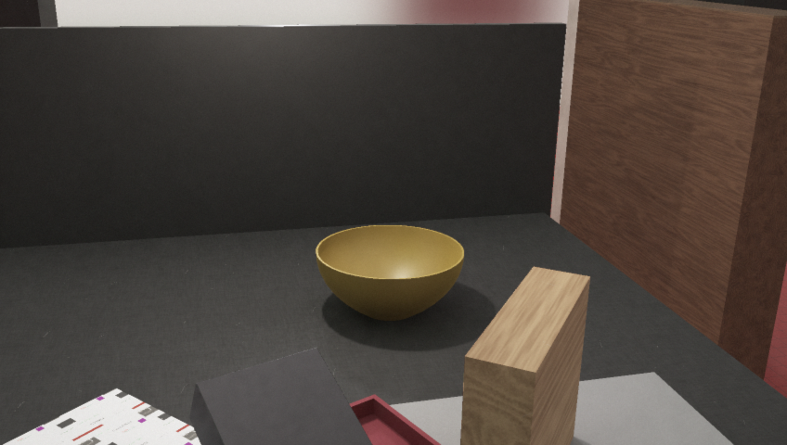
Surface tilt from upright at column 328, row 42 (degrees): 0
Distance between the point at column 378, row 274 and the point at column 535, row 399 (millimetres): 514
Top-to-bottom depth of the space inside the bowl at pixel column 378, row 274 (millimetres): 75
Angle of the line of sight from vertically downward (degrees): 71
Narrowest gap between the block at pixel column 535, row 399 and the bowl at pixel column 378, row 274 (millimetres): 190
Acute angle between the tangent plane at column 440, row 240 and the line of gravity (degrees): 7
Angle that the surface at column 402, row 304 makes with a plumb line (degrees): 32
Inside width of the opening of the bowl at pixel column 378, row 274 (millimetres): 177
